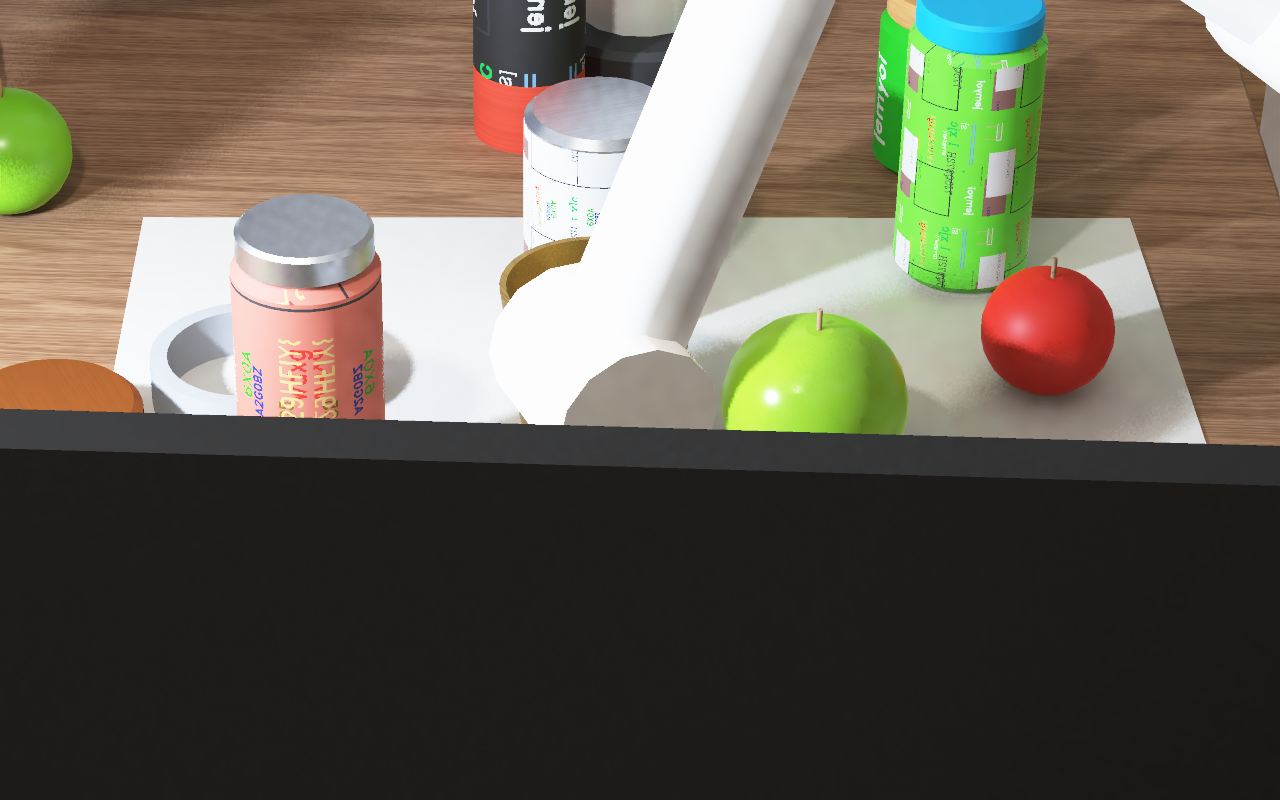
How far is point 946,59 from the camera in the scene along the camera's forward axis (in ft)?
5.02

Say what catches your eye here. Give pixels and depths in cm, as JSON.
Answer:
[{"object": "jar", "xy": [969, 141], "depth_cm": 154.5}]

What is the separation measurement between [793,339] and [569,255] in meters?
0.11

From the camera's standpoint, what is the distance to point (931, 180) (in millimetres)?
1564

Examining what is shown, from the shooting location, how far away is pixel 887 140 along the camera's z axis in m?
1.69

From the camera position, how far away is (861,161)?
1.72 metres

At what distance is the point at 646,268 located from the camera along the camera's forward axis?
1194 millimetres

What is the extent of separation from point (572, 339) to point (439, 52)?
636 millimetres

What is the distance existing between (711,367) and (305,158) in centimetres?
29.5

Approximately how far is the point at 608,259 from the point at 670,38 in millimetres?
576

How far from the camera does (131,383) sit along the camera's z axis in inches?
57.13

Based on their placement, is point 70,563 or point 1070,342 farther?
point 1070,342

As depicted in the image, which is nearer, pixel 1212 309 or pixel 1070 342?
pixel 1070 342

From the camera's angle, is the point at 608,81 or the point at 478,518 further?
the point at 608,81

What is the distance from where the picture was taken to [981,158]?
155.0 cm

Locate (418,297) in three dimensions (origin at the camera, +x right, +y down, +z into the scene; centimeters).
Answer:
(-11.0, -5.1, 158.3)

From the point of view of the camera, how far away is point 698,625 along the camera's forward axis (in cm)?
90.2

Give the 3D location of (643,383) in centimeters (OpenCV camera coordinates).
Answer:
(0.1, -0.6, 120.1)
